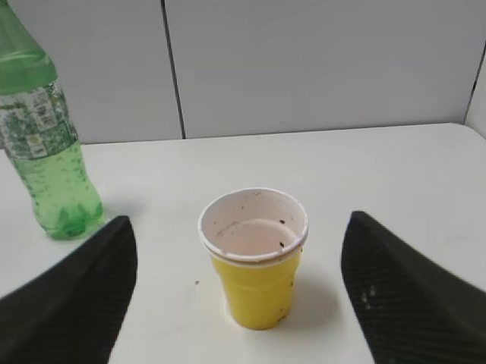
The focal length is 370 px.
fingertips to the bottle, forward component along the approach axis only? Answer in centimeters.
18.9
remaining gripper advance to the paper cup? Answer in centimeters.
13.6
gripper axis vs the paper cup: inside 4 centimeters?
No.
Which way is the bottle, left or right of the gripper jaws?
left
